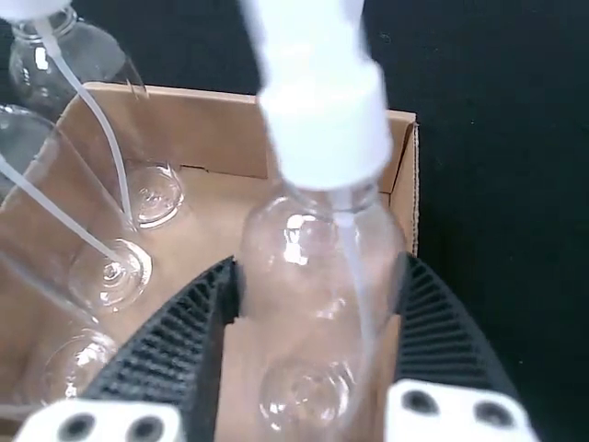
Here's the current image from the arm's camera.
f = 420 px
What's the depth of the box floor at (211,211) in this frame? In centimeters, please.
Looks like 21cm.
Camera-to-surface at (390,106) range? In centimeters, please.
Looks like 25cm.
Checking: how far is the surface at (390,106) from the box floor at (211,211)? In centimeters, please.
approx 12cm
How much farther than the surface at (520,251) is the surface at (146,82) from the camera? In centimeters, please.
About 7cm.
